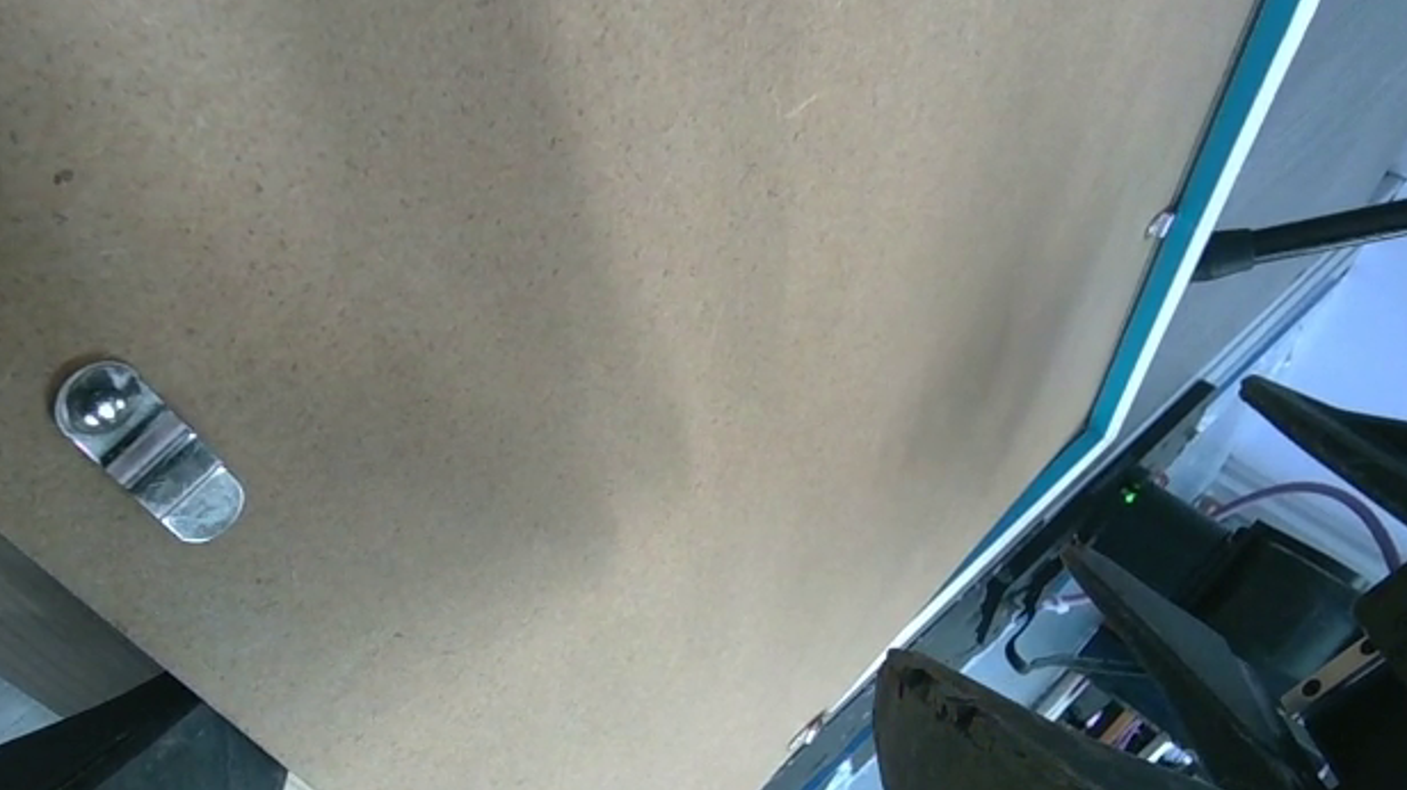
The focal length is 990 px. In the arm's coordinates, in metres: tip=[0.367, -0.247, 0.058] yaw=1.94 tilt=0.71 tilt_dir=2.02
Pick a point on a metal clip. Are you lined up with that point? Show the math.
Metal clip: at (117, 418)
Going straight down, the gripper lands at: (500, 586)
Gap right in the picture ≈ -0.042 m
Gap up in the picture ≈ 0.059 m
Picture right, in the arm's axes = (cos(yaw), sin(yaw)) = (cos(1.94), sin(1.94)) = (-0.361, 0.933)
Picture up, in the arm's axes = (-sin(yaw), cos(yaw)) = (-0.933, -0.361)
Move = gap right × picture right + gap up × picture up = -0.042 × (-0.361, 0.933) + 0.059 × (-0.933, -0.361) = (-0.040, -0.060) m
Target = tip + move = (0.367, -0.247) + (-0.040, -0.060) = (0.327, -0.307) m
Length of the move = √((-0.040)² + (-0.060)²) = 0.072 m
Lined up (within 0.02 m)? 0.072 ≥ 0.02, so no
